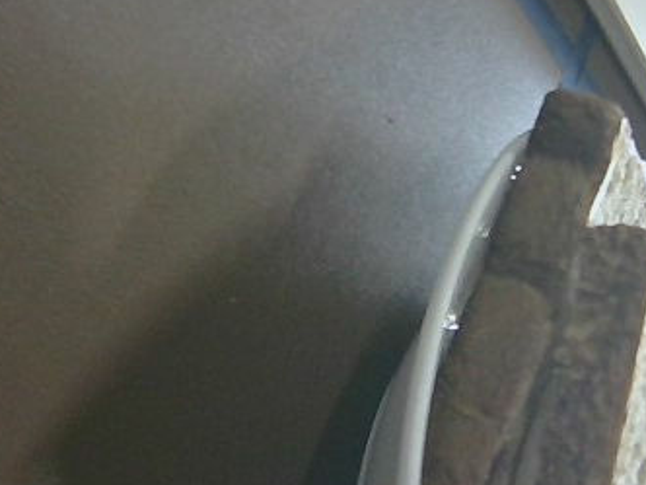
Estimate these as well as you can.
**Find how much deeper the spot at (528, 63) is than the spot at (104, 433) in this image. Give it in meters. Round it.**
around 0.08 m

**Can you tell if the spot at (306, 347) is more than 0.13 m away from the camera?**
yes

**in the picture how much farther away the spot at (567, 65) is than the spot at (514, 289)
Give it in meters. Round it.**
around 0.09 m

**Please determine how far apart the spot at (154, 30) and the spot at (440, 182) are. Give it in meters. Round it.**
around 0.09 m

**Of the spot at (154, 30) and the spot at (440, 182), which one is farther from the camera?**
the spot at (440, 182)

**If I drew a straight line from the spot at (567, 65) to the spot at (306, 347), how long would it be? Give it in meters. Round it.**
around 0.12 m

